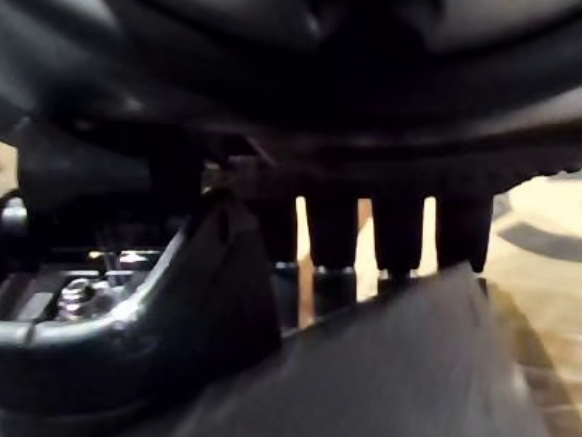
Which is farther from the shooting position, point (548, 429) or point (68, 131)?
point (548, 429)

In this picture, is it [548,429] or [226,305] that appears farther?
[548,429]

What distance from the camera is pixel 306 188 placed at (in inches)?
3.03

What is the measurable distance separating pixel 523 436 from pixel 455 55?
8.1 cm

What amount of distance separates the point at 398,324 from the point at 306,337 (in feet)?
0.056

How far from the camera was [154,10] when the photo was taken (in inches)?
1.91

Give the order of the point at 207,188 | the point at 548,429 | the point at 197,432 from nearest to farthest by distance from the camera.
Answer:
the point at 197,432
the point at 207,188
the point at 548,429

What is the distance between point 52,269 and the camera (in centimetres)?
5.8

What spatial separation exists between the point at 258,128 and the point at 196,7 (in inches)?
0.57

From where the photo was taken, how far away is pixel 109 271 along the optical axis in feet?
0.182

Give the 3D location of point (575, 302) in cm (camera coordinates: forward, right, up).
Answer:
(11.9, 8.6, -2.5)

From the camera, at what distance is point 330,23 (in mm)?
48

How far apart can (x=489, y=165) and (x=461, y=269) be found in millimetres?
30

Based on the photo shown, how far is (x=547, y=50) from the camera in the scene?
0.160 feet

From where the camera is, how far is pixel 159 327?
0.048 meters

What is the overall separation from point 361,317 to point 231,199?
2.6cm

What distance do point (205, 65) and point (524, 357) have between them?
11.5 cm

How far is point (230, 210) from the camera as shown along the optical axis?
2.44 inches

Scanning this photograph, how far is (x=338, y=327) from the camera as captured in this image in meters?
0.060

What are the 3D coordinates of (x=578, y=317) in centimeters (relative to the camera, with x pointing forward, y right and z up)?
(11.6, 8.5, -2.9)

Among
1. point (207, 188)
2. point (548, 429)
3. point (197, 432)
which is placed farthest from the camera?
point (548, 429)

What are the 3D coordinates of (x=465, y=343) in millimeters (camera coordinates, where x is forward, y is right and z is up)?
(76, 33, -24)

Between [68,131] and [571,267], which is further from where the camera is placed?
[571,267]
